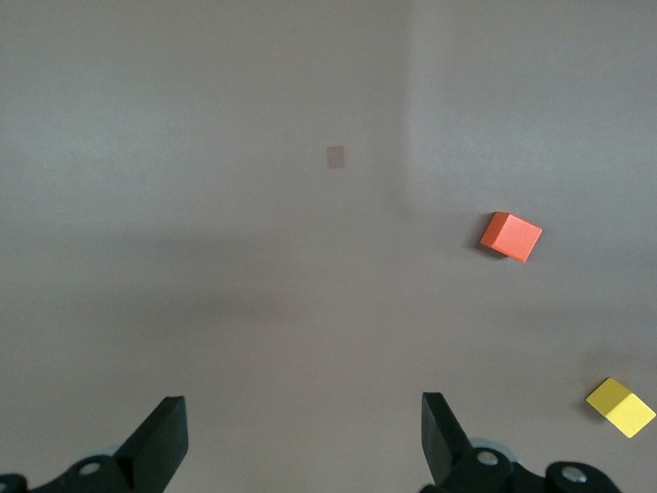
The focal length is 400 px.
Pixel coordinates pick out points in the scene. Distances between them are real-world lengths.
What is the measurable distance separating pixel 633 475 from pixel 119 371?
0.804 metres

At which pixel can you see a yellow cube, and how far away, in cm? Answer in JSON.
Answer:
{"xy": [620, 407], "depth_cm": 54.2}

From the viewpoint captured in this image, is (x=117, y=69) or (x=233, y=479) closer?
(x=117, y=69)

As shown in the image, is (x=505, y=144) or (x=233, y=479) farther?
(x=233, y=479)

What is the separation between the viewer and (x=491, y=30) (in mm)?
519

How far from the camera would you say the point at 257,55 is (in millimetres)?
532

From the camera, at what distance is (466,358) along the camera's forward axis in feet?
1.926

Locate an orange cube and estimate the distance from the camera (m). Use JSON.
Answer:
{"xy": [509, 235], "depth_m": 0.513}

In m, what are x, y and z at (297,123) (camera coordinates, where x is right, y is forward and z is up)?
(-0.047, 0.544, 0.174)

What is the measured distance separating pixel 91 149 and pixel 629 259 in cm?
77.7

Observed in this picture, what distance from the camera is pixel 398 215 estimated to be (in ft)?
1.832

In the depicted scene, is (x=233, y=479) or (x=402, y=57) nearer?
(x=402, y=57)

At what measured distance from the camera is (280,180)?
21.88 inches

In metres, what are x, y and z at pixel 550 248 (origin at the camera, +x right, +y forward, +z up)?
(0.310, 0.559, 0.004)

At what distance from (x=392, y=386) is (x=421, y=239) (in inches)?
8.86

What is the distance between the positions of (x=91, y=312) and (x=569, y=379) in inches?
28.38

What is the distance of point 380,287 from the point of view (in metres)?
0.575

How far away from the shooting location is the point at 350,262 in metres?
0.570

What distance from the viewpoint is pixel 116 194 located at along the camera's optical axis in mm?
566
